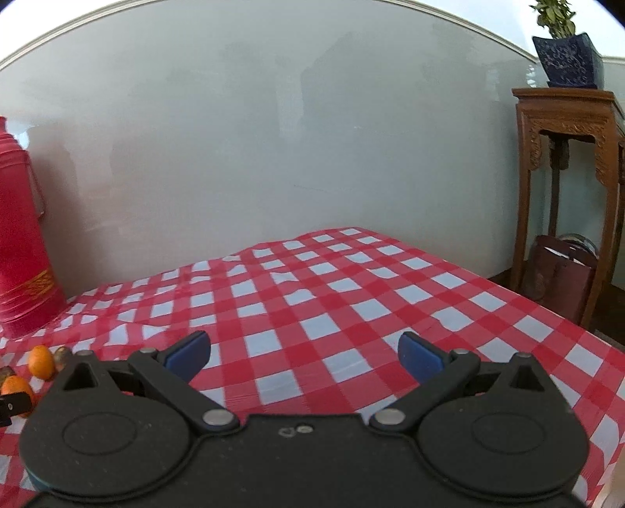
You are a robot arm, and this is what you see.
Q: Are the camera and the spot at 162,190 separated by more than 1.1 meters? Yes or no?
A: No
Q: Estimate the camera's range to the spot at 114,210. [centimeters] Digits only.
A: 42.2
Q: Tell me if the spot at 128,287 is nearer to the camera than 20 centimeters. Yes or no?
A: No
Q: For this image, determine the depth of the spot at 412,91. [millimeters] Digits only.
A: 530
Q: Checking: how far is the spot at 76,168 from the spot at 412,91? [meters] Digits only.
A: 0.693
